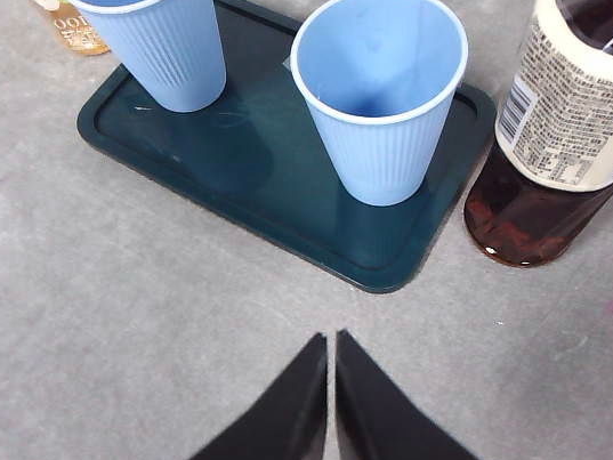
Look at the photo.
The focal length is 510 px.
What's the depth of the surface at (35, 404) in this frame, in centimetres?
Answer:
30.6
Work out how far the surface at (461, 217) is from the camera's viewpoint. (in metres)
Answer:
0.321
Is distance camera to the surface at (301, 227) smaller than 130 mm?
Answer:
no
